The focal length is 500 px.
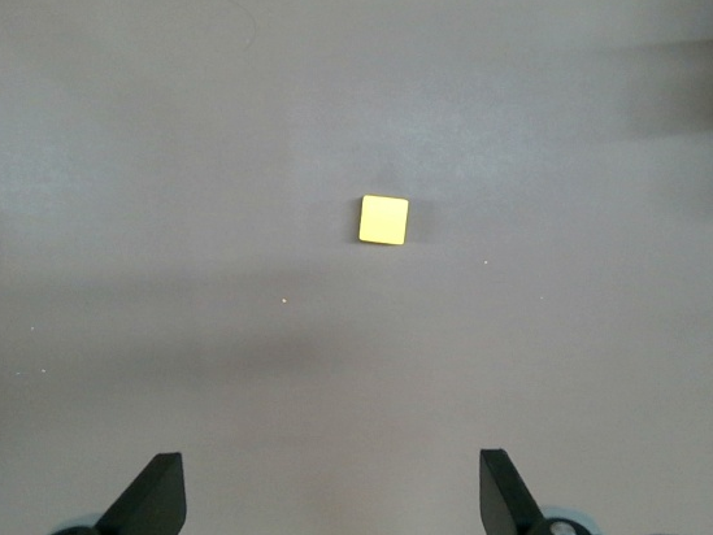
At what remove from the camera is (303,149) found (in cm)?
58.4

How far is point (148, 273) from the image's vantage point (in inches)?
23.85

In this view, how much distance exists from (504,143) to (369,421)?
372 mm

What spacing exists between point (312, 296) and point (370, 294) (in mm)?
70

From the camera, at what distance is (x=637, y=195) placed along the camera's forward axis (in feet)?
1.905

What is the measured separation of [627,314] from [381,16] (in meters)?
0.454

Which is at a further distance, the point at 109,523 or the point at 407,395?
the point at 407,395

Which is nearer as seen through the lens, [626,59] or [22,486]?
[626,59]

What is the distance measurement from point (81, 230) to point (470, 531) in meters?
0.615

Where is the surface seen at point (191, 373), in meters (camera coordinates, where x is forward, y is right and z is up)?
(0.621, -0.204, -0.131)

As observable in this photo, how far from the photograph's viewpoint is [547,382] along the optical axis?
0.612 meters

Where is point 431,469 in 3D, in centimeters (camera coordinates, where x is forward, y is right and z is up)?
(63.0, 9.6, -25.7)

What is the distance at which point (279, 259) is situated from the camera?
0.601 metres

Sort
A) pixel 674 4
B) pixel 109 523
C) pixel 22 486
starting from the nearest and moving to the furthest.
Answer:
pixel 109 523, pixel 674 4, pixel 22 486

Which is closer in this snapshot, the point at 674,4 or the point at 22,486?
the point at 674,4

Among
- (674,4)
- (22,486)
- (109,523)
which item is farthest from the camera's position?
(22,486)

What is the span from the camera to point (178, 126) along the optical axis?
0.583 meters

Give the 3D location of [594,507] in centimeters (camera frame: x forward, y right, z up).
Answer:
(63.2, 30.7, -31.0)

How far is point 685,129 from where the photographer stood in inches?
22.41

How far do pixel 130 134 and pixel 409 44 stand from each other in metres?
0.335

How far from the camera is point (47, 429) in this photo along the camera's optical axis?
24.97 inches

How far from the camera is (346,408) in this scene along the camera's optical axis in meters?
0.623

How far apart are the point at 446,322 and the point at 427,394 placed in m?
0.093
